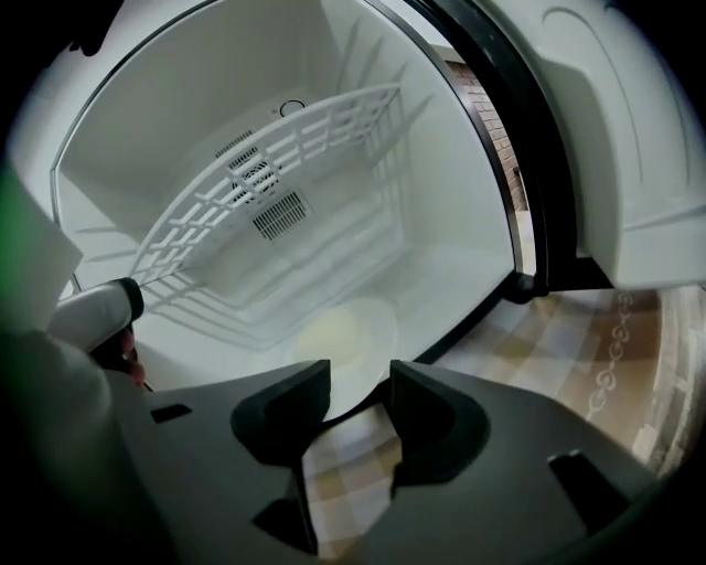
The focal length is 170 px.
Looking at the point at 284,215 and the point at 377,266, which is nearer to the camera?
the point at 284,215

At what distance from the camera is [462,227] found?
6.55 inches

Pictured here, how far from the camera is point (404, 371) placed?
0.084 metres

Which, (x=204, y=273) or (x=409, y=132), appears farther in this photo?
(x=204, y=273)

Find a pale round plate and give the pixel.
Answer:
[337, 338]

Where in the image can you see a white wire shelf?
[270, 150]

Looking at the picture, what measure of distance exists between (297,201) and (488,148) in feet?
0.880

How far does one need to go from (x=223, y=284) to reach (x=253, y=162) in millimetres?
238

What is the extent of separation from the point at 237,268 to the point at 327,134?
0.843 feet

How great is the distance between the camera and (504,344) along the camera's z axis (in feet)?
0.417

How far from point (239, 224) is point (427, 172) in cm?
28.3

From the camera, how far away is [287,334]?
0.315 metres

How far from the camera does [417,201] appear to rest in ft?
0.672

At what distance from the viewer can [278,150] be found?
0.421 ft

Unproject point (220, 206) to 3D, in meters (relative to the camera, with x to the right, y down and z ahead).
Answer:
(-0.148, -0.083, 0.145)

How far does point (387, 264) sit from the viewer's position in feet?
1.011

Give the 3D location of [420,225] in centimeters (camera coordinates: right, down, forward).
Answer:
(9.9, -8.5, 23.4)

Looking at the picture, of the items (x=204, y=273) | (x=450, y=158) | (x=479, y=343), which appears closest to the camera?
(x=450, y=158)

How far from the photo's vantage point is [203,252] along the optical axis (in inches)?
8.64
